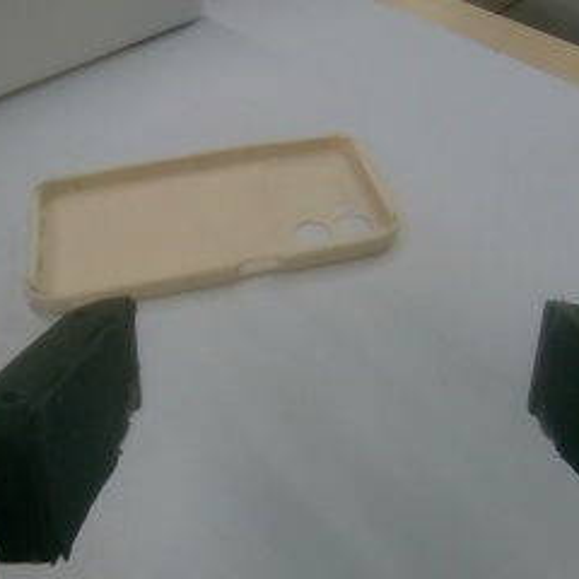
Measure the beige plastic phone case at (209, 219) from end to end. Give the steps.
Actual size ≈ 17.0 cm
Edges: (31, 249), (381, 192)
Apparent size = √((381 − 31)² + (249 − 192)²) = 355 px
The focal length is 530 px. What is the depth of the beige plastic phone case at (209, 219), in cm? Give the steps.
Depth = focal length × actual size / apparent size = 530 × 17.0 / 355 = 25.4 cm
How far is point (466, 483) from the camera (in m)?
0.18
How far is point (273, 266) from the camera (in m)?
0.24
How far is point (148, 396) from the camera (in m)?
0.20
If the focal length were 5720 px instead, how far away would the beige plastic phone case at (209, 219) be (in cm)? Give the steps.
Depth = focal length × actual size / apparent size = 5720 × 17.0 / 355 = 273.9 cm
